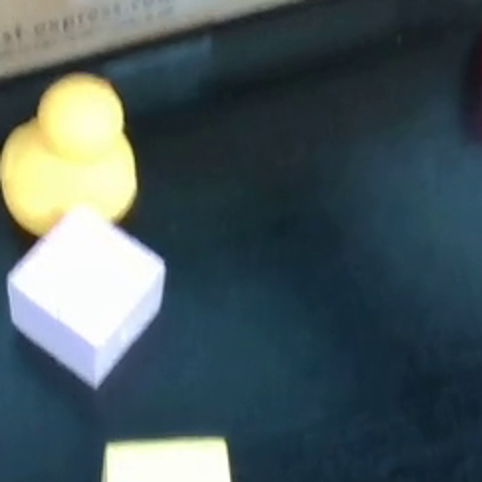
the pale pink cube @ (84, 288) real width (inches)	1.8
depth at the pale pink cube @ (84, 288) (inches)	15.0
